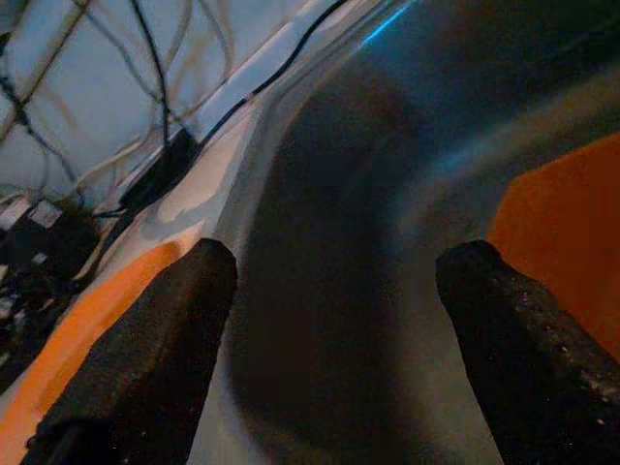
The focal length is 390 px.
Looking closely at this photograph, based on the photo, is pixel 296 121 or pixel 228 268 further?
pixel 296 121

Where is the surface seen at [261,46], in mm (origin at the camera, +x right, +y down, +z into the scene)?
(-59, -208, 445)

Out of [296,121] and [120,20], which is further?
[120,20]

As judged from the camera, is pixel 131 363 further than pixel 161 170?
No

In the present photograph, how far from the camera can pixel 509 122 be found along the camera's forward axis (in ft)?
1.161

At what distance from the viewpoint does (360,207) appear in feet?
1.194

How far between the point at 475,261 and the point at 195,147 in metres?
0.476

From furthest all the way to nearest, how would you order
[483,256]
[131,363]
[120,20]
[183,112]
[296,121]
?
[183,112]
[120,20]
[296,121]
[483,256]
[131,363]

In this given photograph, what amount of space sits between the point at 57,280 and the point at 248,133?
0.391 m

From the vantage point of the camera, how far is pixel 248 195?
0.929 feet

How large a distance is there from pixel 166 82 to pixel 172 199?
150 millimetres

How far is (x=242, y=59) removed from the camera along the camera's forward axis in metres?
0.458

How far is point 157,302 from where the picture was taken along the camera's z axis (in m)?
0.070

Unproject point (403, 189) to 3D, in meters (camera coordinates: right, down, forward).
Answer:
(0.092, -0.037, 0.385)

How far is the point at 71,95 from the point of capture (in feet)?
1.616

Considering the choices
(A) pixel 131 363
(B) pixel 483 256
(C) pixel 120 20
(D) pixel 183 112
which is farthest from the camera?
(D) pixel 183 112

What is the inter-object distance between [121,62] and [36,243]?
0.314 meters

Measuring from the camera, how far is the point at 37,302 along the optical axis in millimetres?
544

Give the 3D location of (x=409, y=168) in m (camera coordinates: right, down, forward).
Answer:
(0.097, -0.058, 0.383)

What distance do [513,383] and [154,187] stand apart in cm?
51.0

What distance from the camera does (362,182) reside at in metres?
0.369

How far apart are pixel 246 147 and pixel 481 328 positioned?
31.1 cm

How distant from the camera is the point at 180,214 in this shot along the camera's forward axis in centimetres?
38.2
